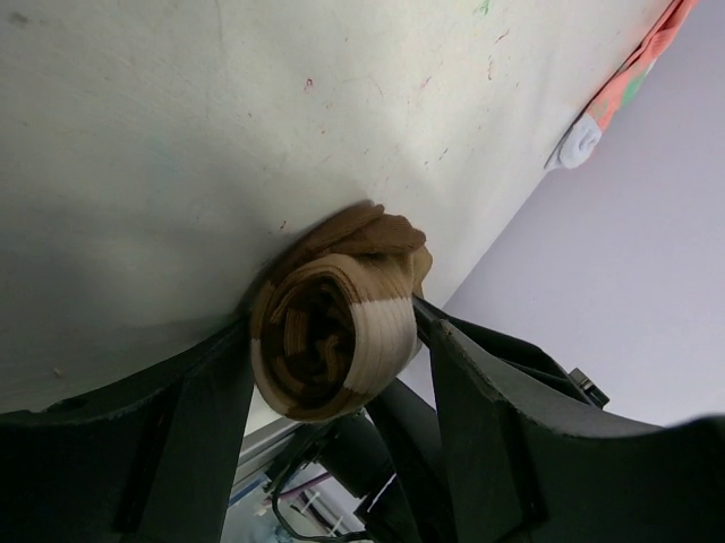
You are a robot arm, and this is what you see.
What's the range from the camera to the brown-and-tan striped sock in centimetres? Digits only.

13.3

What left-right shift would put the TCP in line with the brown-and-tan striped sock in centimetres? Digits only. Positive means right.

-0.2

